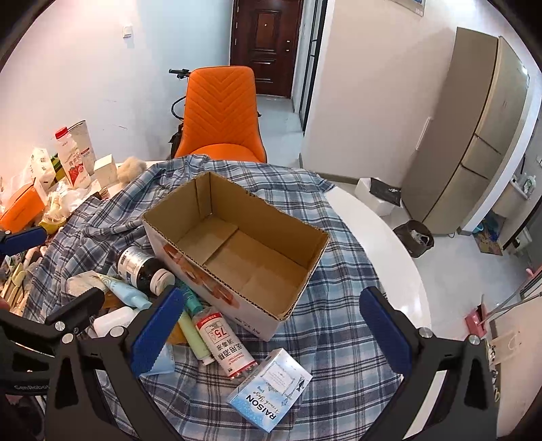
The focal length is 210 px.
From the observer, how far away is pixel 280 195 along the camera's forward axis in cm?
41.2

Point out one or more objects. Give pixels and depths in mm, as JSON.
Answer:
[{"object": "RAISON box", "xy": [271, 390], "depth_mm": 161}]

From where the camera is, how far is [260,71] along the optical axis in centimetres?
307.3

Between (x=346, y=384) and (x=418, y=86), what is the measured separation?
173.7cm

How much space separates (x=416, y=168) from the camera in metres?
1.39

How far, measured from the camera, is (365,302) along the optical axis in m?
0.10

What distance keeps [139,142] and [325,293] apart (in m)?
1.55

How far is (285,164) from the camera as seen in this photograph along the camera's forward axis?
1891mm

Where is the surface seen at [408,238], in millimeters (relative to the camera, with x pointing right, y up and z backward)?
(901, -75, -1147)

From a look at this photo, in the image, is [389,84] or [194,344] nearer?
[194,344]

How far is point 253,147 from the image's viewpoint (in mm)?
1043

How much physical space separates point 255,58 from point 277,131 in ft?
6.45

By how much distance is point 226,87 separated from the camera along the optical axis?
89.2cm

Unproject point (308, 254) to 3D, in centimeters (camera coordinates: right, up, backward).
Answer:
(5.4, -3.9, -29.0)

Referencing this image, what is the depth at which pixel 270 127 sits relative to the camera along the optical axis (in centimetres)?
247.1

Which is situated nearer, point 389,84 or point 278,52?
point 389,84

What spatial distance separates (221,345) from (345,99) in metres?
1.53

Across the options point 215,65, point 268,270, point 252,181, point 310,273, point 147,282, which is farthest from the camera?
point 215,65
